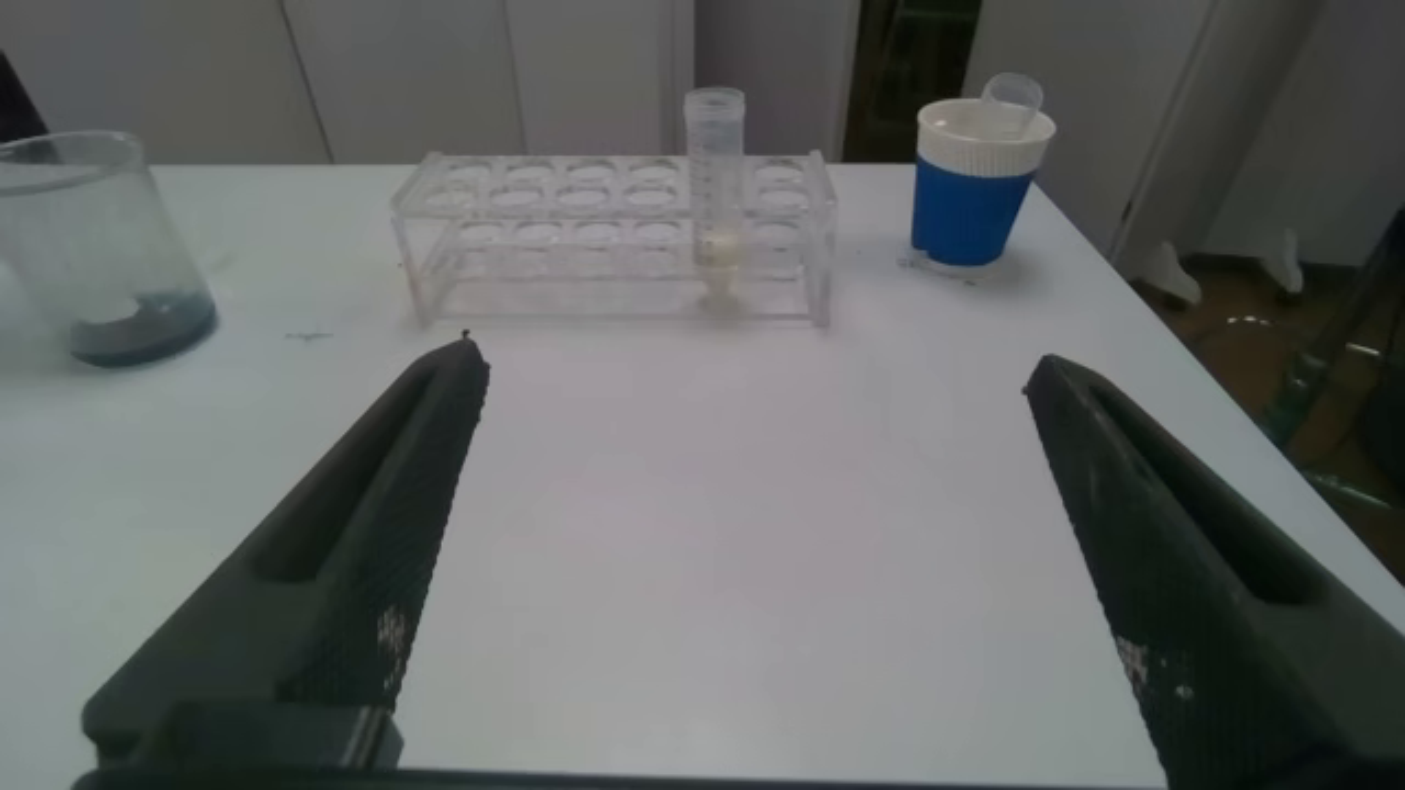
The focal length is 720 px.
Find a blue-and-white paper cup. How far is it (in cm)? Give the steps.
Pixel: (973, 172)
Edge pixels: (917, 175), (1025, 197)
Size in the image = √((1025 - 917)² + (197 - 175)²) = 110 px
Real size ≈ 6.4 cm
Distance from the camera = focal length × real size / size in the image = 720 × 6.4 / 110 = 41.9 cm
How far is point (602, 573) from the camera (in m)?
0.279
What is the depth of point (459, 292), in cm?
43.2
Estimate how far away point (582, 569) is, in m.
0.280
